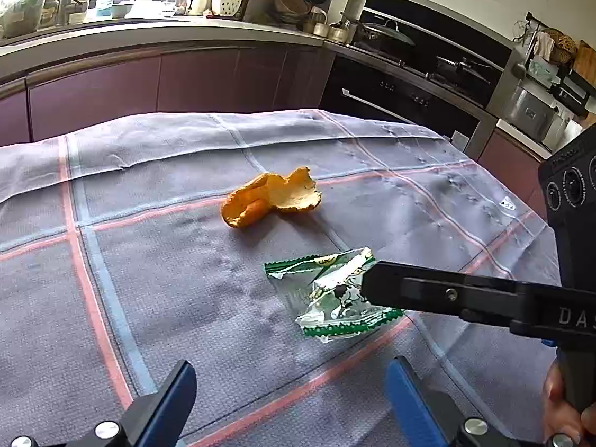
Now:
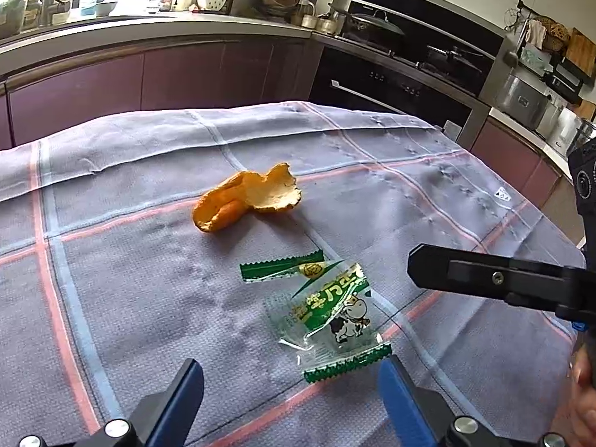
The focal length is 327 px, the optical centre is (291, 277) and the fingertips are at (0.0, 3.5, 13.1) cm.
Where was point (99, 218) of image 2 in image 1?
[129, 210]
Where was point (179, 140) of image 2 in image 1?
[203, 141]
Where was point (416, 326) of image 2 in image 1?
[426, 321]
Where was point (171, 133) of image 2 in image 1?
[195, 135]
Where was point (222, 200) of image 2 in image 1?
[248, 199]
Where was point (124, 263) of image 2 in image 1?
[155, 253]
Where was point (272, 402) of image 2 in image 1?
[297, 382]
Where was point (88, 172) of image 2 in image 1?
[117, 168]
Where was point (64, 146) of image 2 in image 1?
[92, 142]
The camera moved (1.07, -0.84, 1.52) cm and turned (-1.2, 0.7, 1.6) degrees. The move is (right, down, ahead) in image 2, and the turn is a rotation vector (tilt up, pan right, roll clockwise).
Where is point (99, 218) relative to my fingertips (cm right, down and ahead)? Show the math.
In image 1: (129, 210)
Lens distortion: too large to triangulate
Depth ≈ 18.5 cm
Right of the camera ≈ -12.7 cm
Down from the camera ≈ -3.9 cm
From the fingertips = (right, down, depth) − fingertips = (-12.7, -3.9, 18.5) − (0.0, 3.5, 13.1) = (-12.7, -7.4, 5.4) cm
Between the fingers? no
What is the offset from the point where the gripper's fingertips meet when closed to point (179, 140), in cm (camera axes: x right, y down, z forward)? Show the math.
In image 1: (203, 141)
Lens distortion: too large to triangulate
Depth ≈ 26.0 cm
Right of the camera ≈ -10.0 cm
Down from the camera ≈ -12.3 cm
From the fingertips = (right, down, depth) − fingertips = (-10.0, -12.3, 26.0) − (0.0, 3.5, 13.1) = (-10.0, -15.8, 12.9) cm
Between the fingers? no
